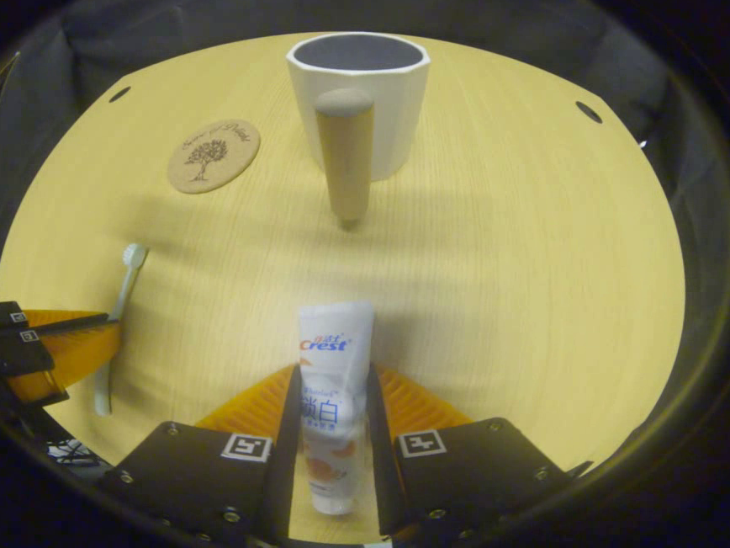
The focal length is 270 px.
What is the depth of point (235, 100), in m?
0.237
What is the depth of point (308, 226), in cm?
17.4
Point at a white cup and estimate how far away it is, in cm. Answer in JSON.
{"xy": [357, 102], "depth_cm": 8.0}
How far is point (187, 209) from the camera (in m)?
0.190
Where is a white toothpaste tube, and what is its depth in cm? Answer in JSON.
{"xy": [333, 363], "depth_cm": 12.0}
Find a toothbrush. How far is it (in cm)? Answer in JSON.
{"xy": [134, 258], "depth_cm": 17.3}
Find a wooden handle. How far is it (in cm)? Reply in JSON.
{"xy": [344, 156], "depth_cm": 10.0}
